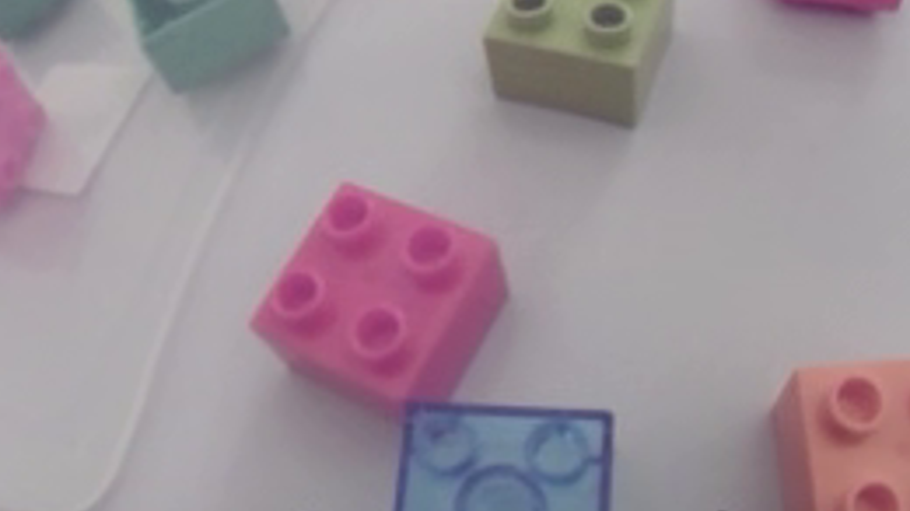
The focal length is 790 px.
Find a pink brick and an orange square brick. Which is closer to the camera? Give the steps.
Pink brick: at (386, 295), depth ≈ 12.7 cm
Orange square brick: at (876, 425), depth ≈ 10.5 cm
Comparison: 10.5 < 12.7
Closer to the camera: orange square brick
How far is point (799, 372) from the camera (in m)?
0.115
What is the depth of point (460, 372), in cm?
13.7
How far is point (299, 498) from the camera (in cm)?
13.4
